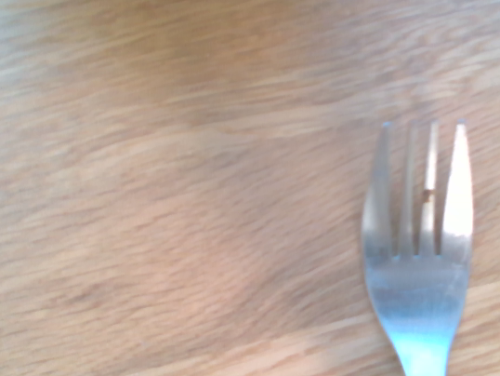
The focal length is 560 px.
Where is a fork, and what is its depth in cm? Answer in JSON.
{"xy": [415, 288], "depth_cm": 13.0}
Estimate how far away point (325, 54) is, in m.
0.137
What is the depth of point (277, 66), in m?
0.137
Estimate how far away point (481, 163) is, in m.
0.137
